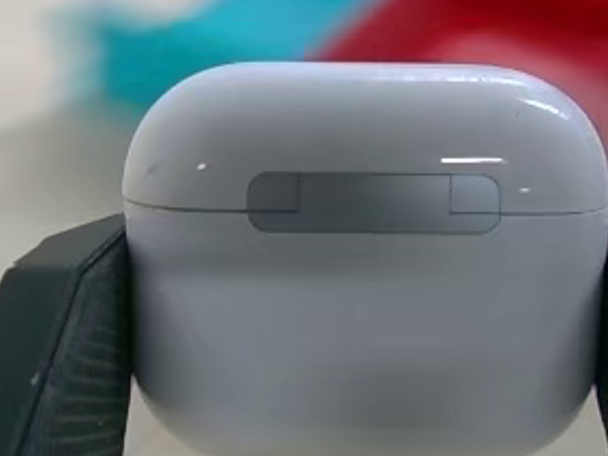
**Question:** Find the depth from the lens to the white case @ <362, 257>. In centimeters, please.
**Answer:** ~8.6 centimeters

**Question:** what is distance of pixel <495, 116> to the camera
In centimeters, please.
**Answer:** ~8.4 centimeters

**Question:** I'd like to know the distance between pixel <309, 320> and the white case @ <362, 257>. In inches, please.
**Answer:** ~0.3 inches

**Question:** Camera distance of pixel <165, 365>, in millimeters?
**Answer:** ~90 millimeters

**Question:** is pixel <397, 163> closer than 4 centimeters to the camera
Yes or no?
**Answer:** no

